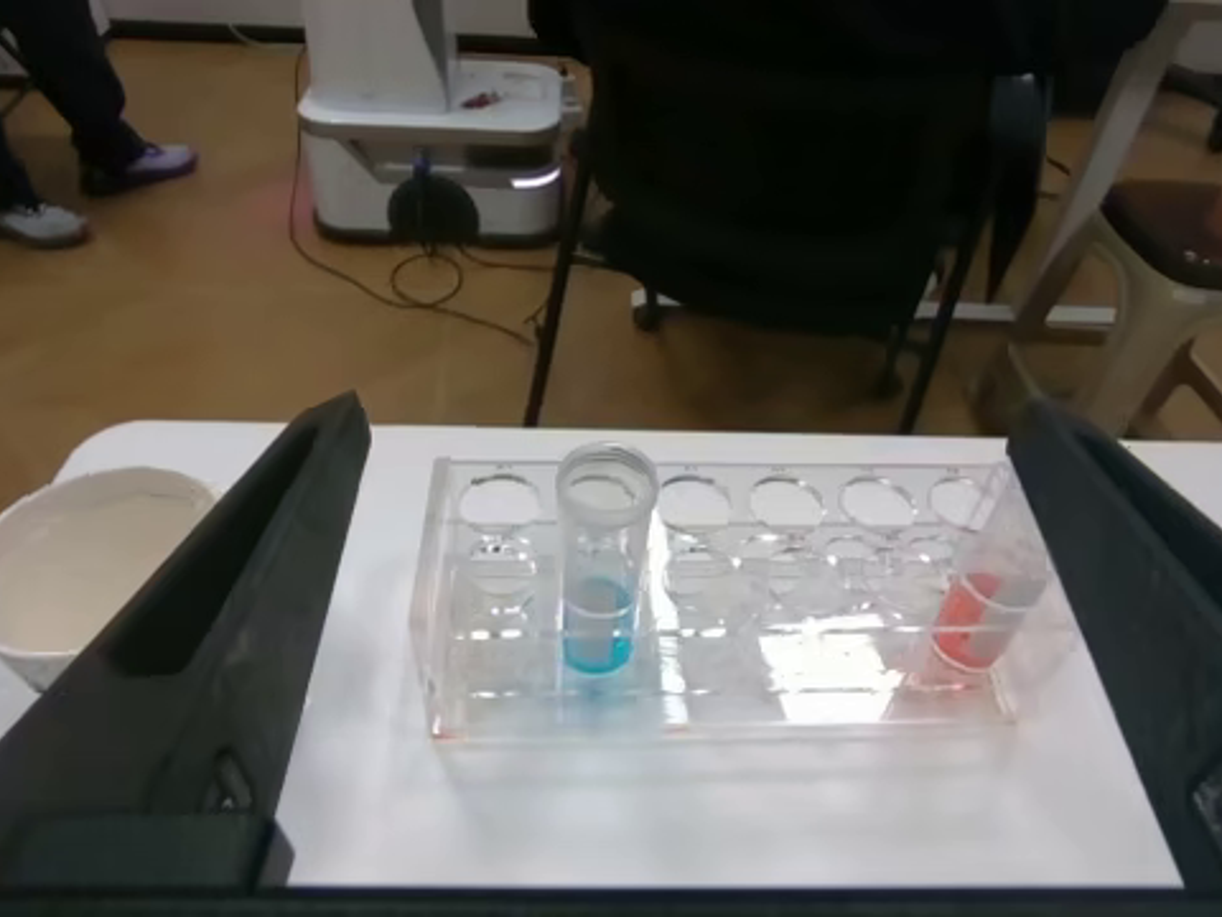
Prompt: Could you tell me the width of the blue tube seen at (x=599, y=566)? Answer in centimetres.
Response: About 2.7 centimetres, judging by the image.

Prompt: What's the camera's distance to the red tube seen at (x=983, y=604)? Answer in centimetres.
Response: Roughly 29.2 centimetres from the viewpoint.

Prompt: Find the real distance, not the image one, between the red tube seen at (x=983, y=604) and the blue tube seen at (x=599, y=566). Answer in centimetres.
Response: ~14.1 centimetres

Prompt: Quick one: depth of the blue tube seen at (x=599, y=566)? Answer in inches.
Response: Roughly 10.2 inches.

